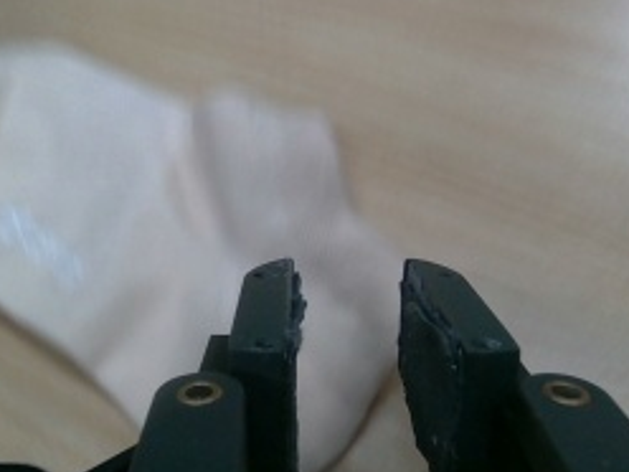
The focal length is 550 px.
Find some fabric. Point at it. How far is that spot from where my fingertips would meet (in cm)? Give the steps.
Where the fingertips would meet: pixel (349, 318), depth ≈ 11.2 cm
Fabric: pixel (95, 194), depth ≈ 16.1 cm
Ahead = object depth - fingertip depth = 16.1 - 11.2 = 4.9 cm
Right of the fingertips ≈ -7.0 cm
Down from the fingertips ≈ -3.3 cm
Total distance = √(ahead² + right² + down²) = √(4.9² + (-7.0)² + (-3.3)²) = 9.2 cm
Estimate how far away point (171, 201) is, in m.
0.157
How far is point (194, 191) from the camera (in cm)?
15.8
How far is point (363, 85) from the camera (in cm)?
16.9
